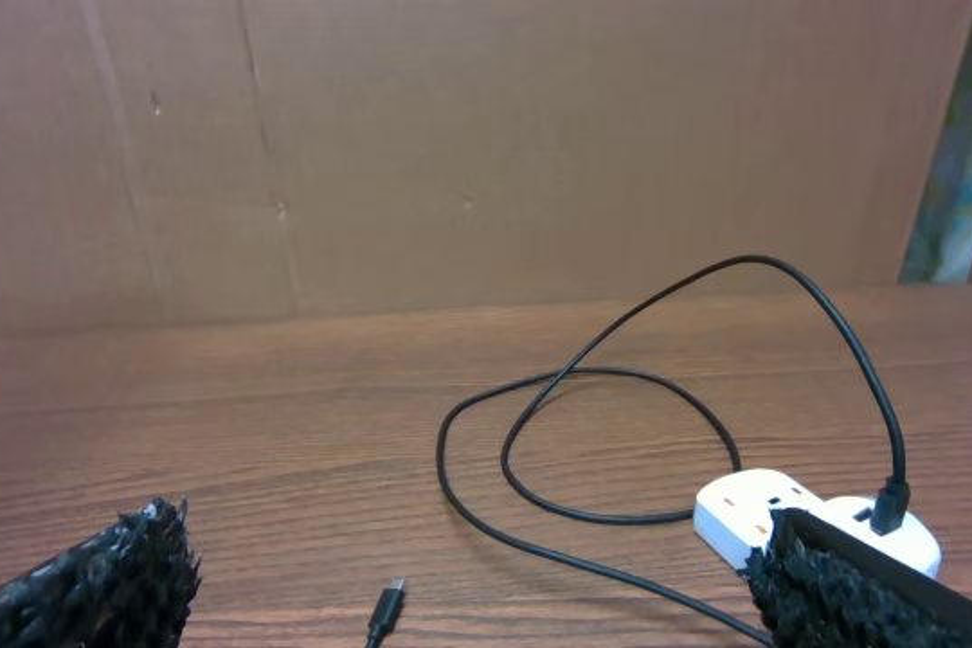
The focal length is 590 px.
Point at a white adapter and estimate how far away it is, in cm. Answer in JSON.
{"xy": [737, 501], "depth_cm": 32.5}
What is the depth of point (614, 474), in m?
0.39
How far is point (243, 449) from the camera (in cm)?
43.3
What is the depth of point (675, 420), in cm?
44.0
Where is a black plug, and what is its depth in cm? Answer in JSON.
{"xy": [893, 497], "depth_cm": 25.1}
